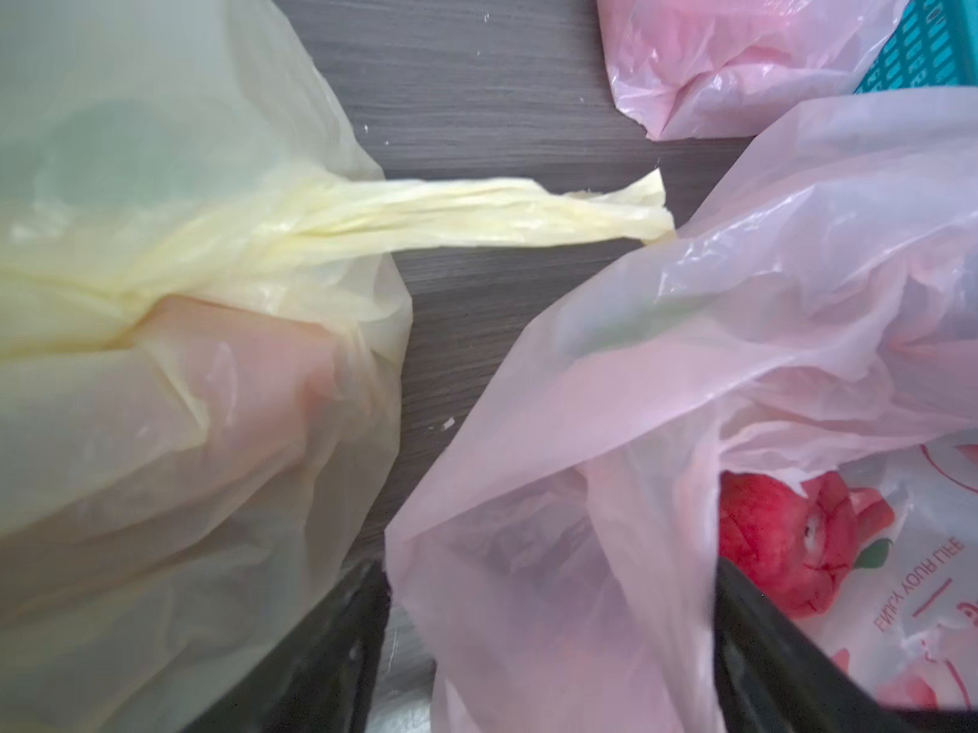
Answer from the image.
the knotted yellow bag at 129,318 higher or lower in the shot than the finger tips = higher
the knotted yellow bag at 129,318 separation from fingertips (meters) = 0.105
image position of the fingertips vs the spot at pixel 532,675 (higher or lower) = higher
